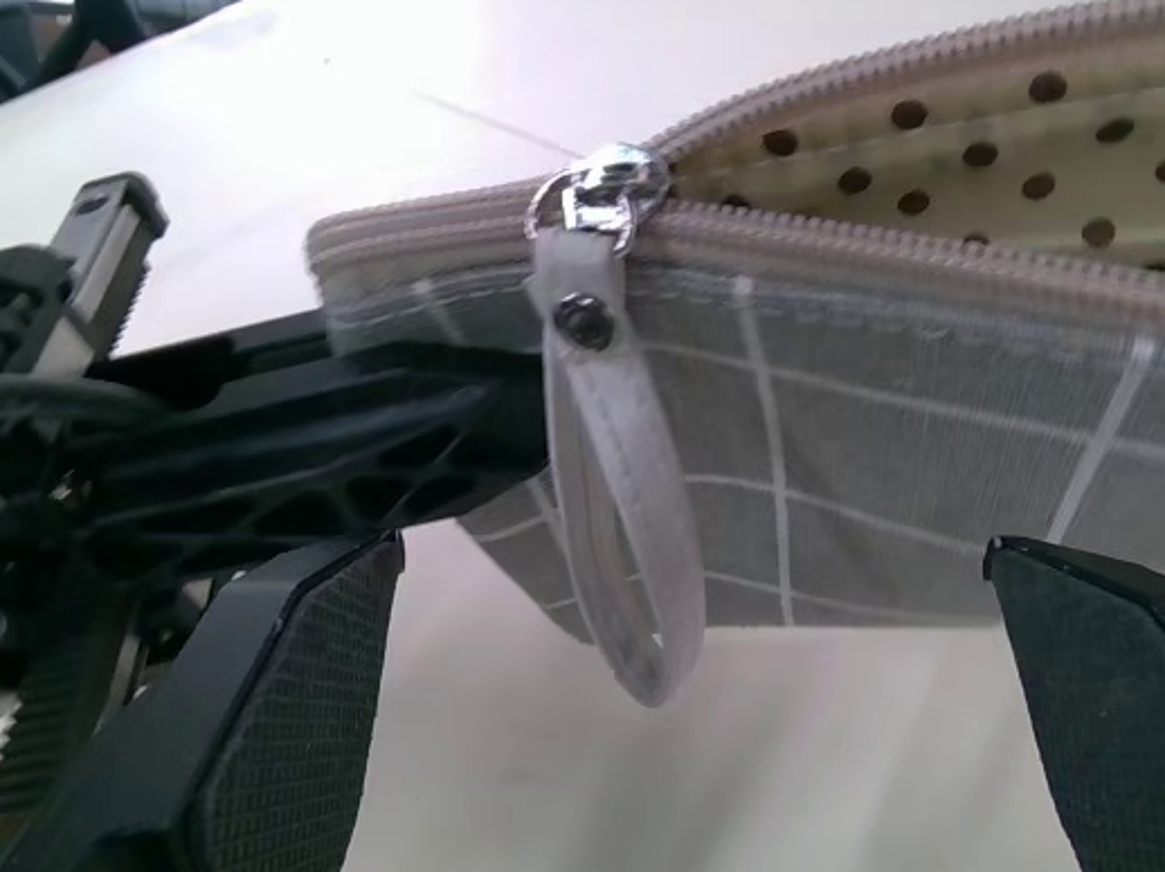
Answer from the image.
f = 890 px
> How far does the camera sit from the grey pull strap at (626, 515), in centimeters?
11.1
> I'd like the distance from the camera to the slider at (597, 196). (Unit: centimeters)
9.9
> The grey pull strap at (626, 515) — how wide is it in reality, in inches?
0.6
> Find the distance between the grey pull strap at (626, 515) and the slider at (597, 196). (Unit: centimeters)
3.8
